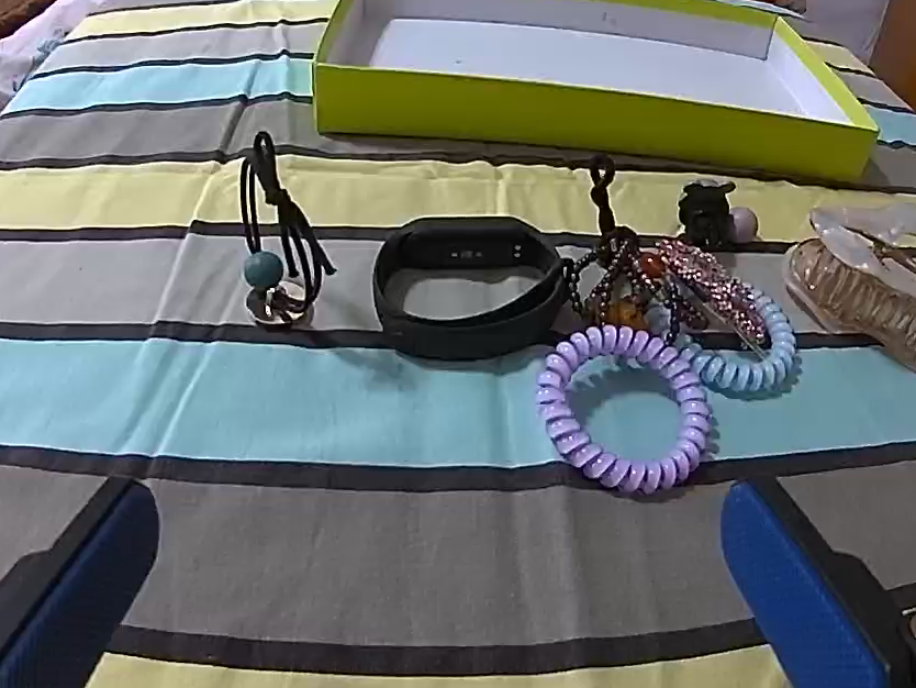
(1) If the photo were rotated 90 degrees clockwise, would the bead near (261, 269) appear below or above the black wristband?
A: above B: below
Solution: A
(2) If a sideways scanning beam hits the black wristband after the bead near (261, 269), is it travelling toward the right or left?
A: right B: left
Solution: A
